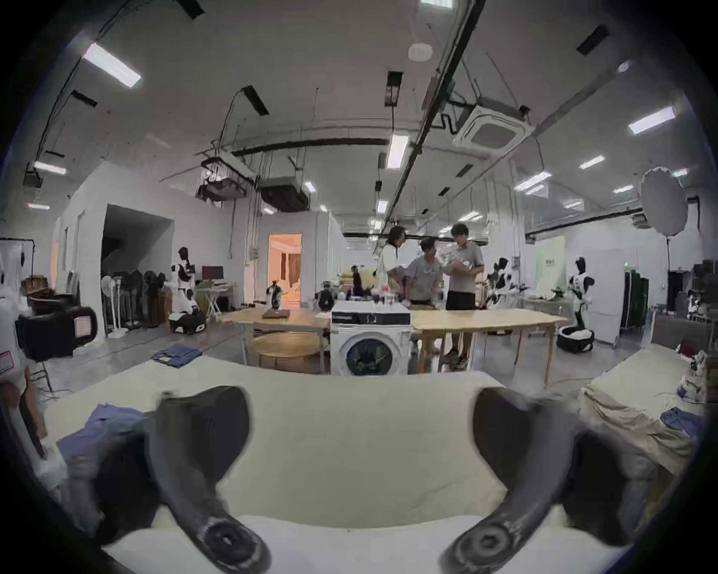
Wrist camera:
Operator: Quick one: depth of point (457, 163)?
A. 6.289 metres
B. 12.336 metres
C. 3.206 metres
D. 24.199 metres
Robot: A.
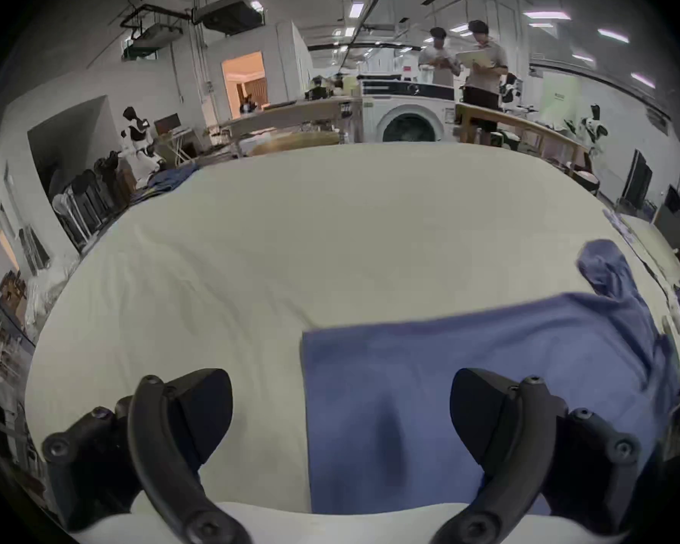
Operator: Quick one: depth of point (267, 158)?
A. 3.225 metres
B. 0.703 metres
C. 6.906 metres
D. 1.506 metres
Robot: B.
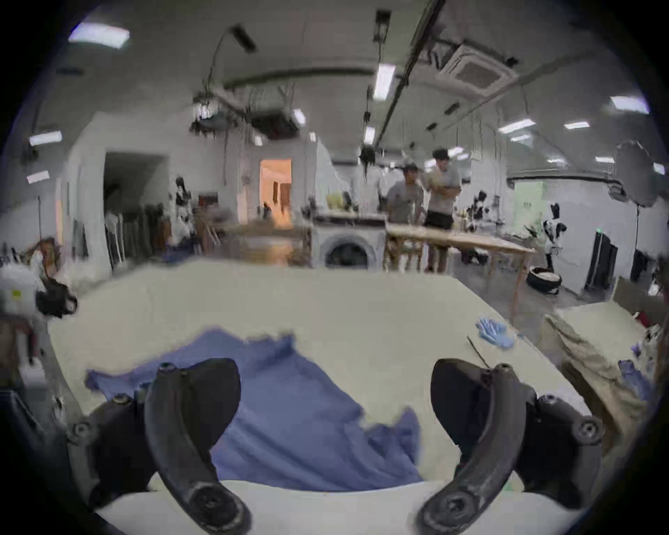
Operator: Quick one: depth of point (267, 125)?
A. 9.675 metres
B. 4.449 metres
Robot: B.
